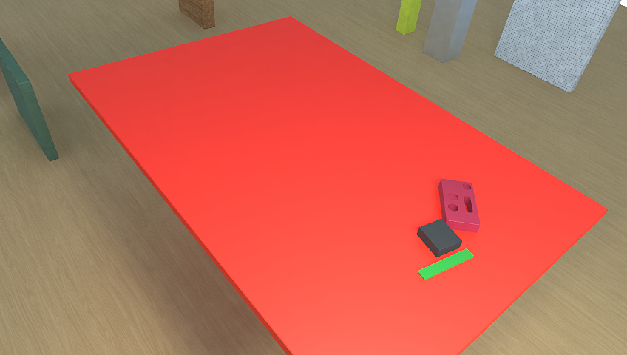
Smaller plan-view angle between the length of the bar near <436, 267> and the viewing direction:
57°
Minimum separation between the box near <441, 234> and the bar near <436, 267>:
1.0 cm
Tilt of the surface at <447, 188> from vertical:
90°
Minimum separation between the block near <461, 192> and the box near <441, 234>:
0.6 cm
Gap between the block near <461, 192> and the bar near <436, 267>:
5.9 cm
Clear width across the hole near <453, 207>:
2.6 cm
